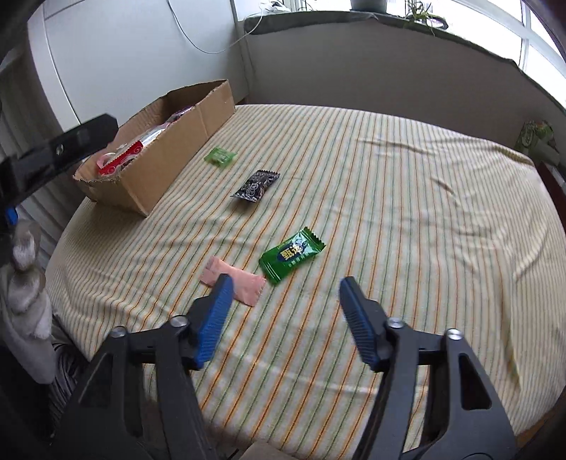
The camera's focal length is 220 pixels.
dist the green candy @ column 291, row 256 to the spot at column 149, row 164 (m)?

~0.177 meters

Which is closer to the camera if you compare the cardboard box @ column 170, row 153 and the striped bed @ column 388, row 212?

The striped bed, I think.

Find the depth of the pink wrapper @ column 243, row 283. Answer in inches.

Approximately 6.0 inches.

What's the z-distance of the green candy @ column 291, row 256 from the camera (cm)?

Roughly 15.8 centimeters from the viewpoint.

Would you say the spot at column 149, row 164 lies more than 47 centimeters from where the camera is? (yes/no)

no

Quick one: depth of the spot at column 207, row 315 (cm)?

Roughly 7.8 centimeters.

